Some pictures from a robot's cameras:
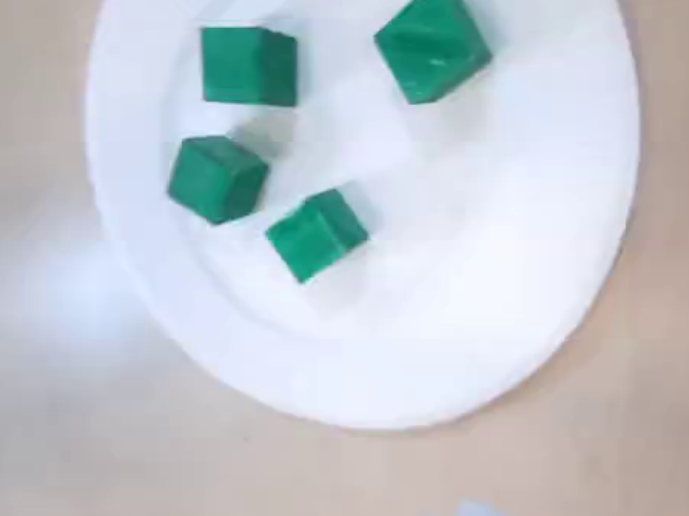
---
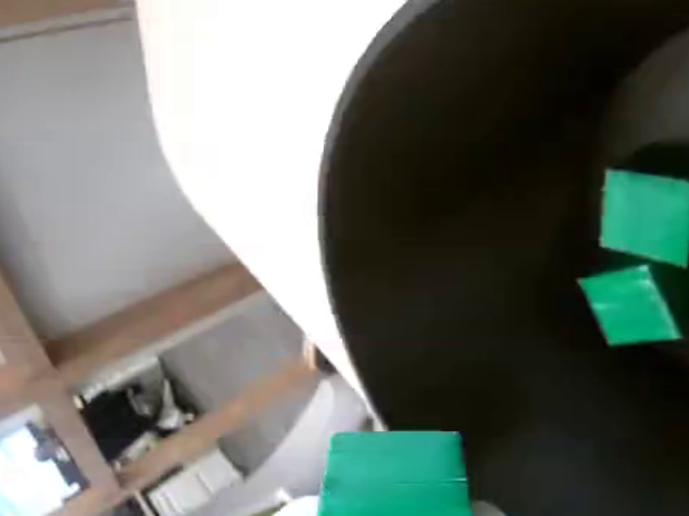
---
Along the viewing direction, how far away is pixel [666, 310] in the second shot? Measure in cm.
15.5 cm.
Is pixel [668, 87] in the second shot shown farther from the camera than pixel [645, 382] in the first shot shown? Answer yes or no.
No.
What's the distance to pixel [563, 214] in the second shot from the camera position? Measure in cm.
17.7 cm.
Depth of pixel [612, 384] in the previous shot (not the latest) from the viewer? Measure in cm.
19.1 cm.
